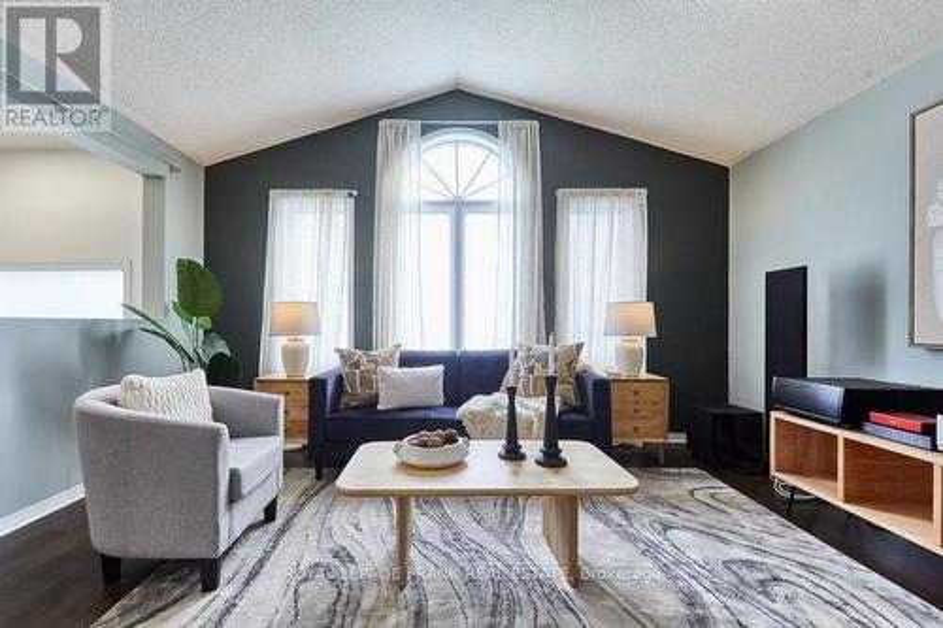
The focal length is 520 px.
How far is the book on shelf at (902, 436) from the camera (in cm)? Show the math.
Opposite edges: (862, 428), (934, 444)
Physical span: about 31.6 cm
Apparent span = sqrt((934 - 862)^2 + (444 - 428)^2) = 74 px
Distance = focal length * physical span / apparent span = 520 * 31.6 / 74 = 222.1 cm
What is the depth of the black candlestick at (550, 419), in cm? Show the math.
Opposite edges: (547, 373), (558, 468)
Physical span: about 39.7 cm
Apparent span = sqrt((558 - 547)^2 + (468 - 373)^2) = 96 px
Distance = focal length * physical span / apparent span = 520 * 39.7 / 96 = 215.0 cm
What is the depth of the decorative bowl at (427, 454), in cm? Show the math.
Opposite edges: (395, 455), (469, 451)
Physical span: about 29.9 cm
Apparent span = sqrt((469 - 395)^2 + (455 - 451)^2) = 74 px
Distance = focal length * physical span / apparent span = 520 * 29.9 / 74 = 210.1 cm
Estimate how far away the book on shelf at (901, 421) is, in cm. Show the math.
Opposite edges: (868, 415), (935, 427)
Physical span: about 29.4 cm
Apparent span = sqrt((935 - 868)^2 + (427 - 415)^2) = 68 px
Distance = focal length * physical span / apparent span = 520 * 29.4 / 68 = 224.8 cm
